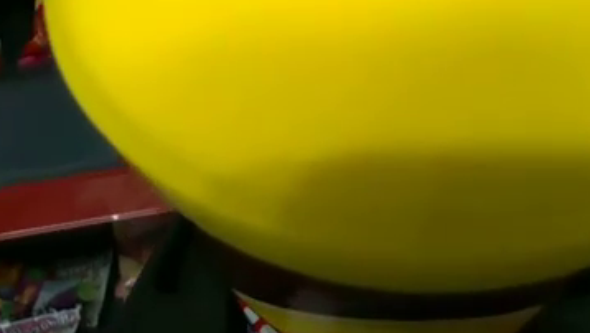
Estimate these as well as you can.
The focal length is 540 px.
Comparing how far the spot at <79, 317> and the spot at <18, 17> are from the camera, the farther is the spot at <79, 317>.
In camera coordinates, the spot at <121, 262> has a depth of 83.5 centimeters.
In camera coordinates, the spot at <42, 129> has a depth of 44.4 centimeters.
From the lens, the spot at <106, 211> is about 40.3 centimeters away.
